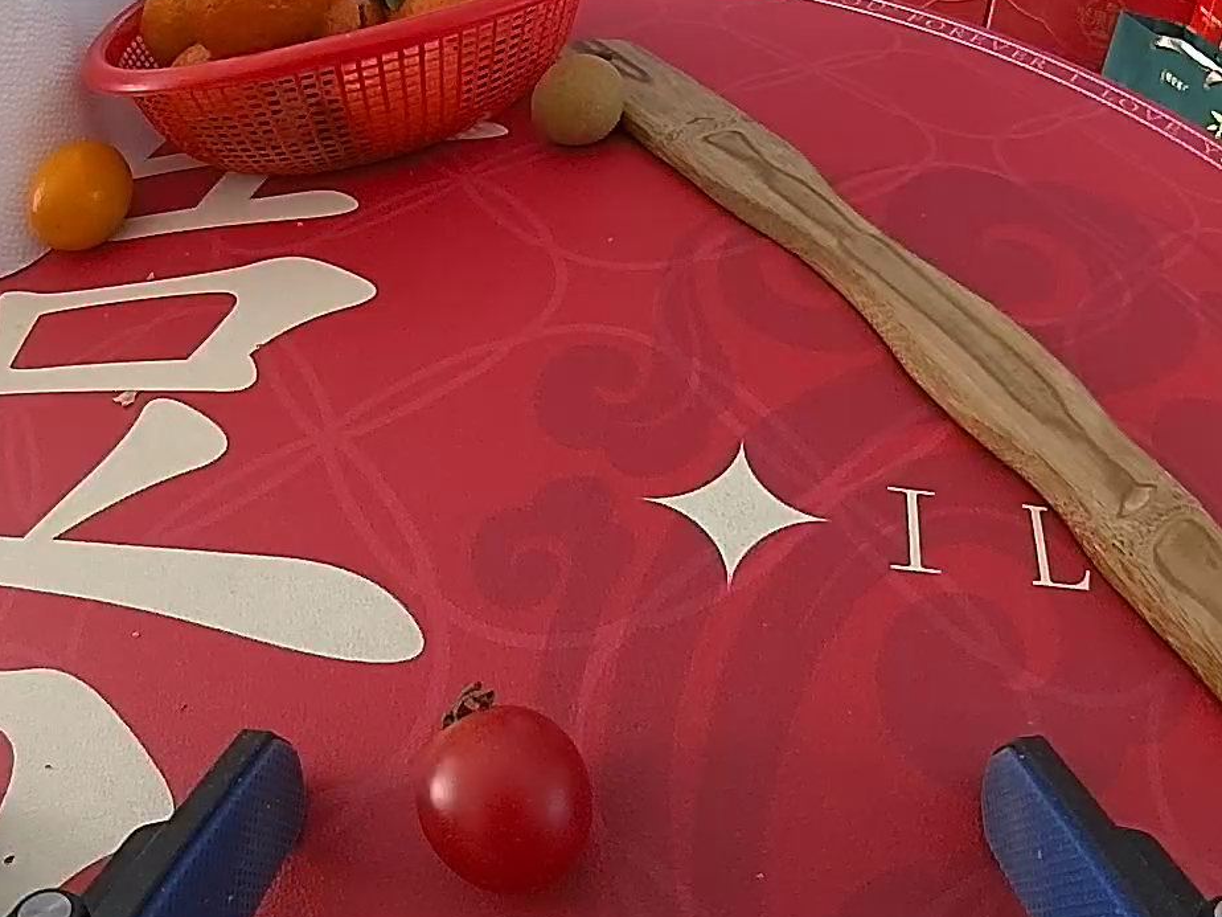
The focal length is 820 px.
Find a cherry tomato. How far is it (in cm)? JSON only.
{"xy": [503, 798], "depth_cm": 9.2}
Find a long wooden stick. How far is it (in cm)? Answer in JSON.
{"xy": [1028, 408], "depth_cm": 14.4}
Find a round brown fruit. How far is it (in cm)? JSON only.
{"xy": [577, 99], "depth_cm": 19.7}
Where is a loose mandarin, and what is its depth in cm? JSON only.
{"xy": [81, 196], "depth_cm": 17.6}
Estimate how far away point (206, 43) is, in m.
0.176
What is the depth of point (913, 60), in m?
0.260
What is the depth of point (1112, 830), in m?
0.078
